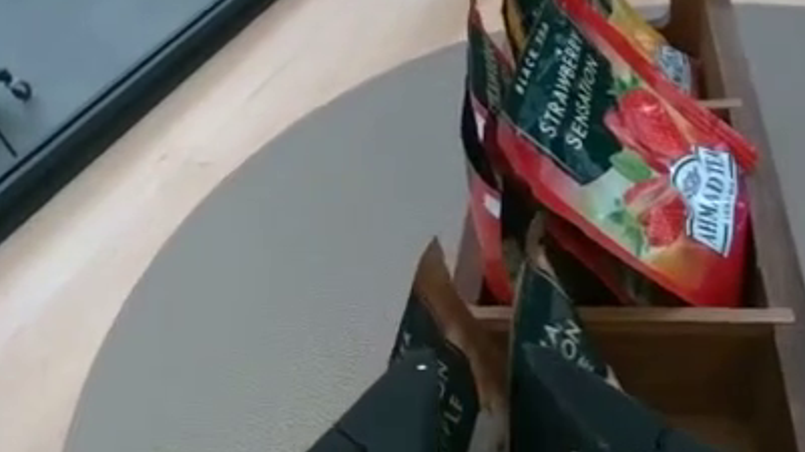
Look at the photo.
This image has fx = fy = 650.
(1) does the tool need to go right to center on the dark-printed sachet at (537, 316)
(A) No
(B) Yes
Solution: B
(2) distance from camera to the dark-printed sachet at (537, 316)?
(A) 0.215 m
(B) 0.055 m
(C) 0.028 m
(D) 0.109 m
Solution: D
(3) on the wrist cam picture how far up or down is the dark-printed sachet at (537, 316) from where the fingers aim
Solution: 0.008 m up.
